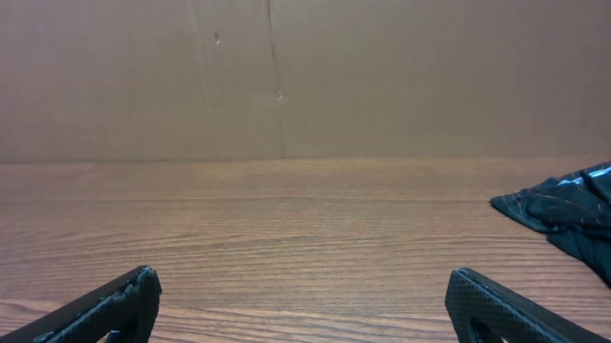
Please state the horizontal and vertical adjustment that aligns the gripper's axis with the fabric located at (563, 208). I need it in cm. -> 32.8 cm right; 13.3 cm down
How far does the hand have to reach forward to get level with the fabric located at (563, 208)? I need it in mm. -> 263 mm
